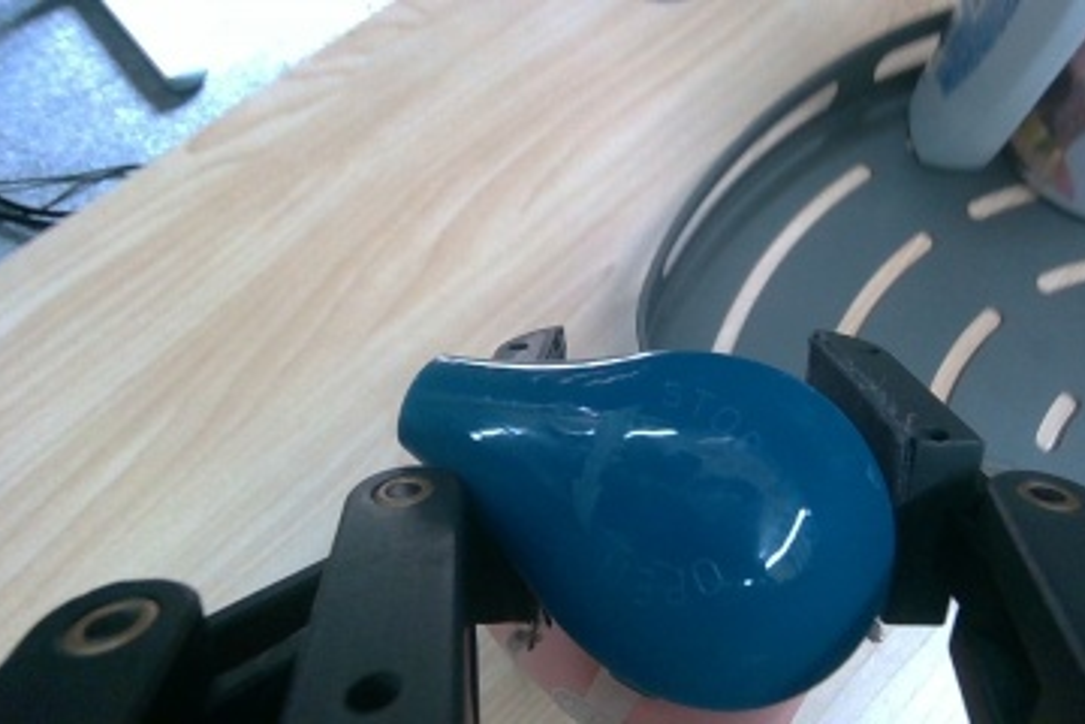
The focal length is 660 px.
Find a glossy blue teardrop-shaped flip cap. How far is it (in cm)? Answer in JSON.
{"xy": [673, 481], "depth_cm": 7.3}
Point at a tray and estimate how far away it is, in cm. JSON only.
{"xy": [1065, 321], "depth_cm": 25.3}
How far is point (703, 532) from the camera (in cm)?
7.1
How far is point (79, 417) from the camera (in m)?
0.26
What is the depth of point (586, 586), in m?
0.07
